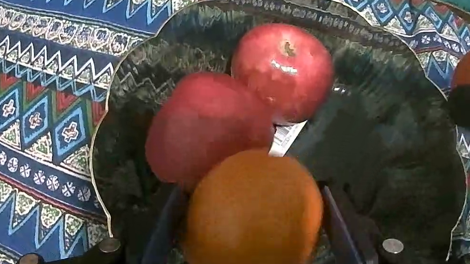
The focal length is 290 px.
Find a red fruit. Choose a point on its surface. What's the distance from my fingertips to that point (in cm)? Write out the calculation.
Where the fingertips would meet: pixel (248, 188), depth ~ 13.1 cm
Red fruit: pixel (281, 63), depth ~ 17.7 cm
Forward = object depth - fingertip depth = 17.7 - 13.1 = 4.6 cm
Right of the fingertips ~ 2.0 cm
Down from the fingertips ~ -6.5 cm
Total distance = sqrt(forward**2 + right**2 + down**2) = sqrt(4.6**2 + 2.0**2 + (-6.5)**2) = 8.2 cm
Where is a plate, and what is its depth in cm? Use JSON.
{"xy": [382, 136], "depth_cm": 21.7}
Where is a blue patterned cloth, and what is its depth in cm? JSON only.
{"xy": [62, 9], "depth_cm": 22.6}
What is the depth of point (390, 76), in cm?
21.3
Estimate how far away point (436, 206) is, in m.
0.164
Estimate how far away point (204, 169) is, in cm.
13.9
